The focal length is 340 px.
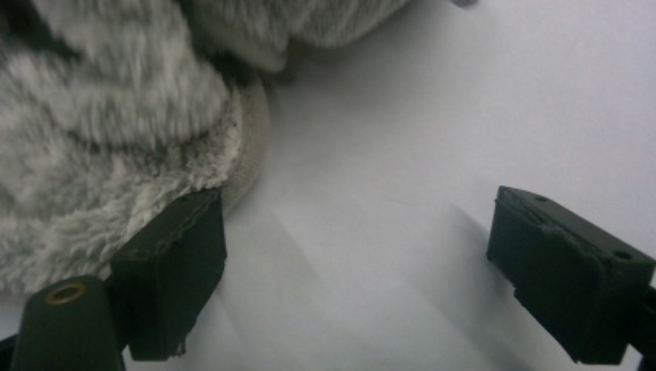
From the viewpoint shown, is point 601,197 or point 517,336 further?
point 601,197

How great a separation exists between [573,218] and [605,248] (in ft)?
0.040

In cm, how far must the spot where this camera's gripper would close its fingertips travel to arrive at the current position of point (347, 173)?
1.4

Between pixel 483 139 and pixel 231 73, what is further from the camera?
pixel 483 139

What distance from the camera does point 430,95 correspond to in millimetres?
135

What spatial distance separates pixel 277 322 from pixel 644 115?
0.155 meters

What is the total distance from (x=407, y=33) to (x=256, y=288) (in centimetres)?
12.7

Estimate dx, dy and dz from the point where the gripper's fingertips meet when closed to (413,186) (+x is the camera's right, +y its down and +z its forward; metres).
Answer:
(0.021, -0.008, 0.003)

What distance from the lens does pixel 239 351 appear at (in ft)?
0.297

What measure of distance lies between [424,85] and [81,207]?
124 millimetres

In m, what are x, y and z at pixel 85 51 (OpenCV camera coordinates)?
(-0.052, -0.029, 0.071)

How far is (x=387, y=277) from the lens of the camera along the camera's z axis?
0.328 ft

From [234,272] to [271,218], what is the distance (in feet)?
0.066

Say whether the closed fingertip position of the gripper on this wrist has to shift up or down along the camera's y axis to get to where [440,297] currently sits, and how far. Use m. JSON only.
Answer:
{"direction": "down", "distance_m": 0.024}

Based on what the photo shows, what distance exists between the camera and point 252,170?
4.05 inches

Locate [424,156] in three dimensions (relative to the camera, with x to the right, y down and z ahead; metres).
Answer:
(0.035, -0.011, 0.120)

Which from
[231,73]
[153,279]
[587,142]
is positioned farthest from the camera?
[587,142]

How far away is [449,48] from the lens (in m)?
0.148

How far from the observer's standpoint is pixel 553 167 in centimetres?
11.8

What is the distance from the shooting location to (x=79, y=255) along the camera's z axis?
8.1 centimetres

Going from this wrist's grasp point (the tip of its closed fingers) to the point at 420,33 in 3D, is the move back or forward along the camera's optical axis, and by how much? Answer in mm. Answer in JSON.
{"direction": "forward", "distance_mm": 40}

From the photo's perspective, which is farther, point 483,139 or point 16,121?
point 483,139

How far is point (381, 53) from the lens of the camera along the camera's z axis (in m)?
0.146

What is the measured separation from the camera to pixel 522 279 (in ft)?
0.257

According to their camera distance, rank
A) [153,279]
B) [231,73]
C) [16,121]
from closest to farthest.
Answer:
[153,279]
[16,121]
[231,73]

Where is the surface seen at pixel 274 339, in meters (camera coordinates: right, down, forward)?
(-0.014, 0.042, 0.092)

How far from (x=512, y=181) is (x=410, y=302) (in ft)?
0.185
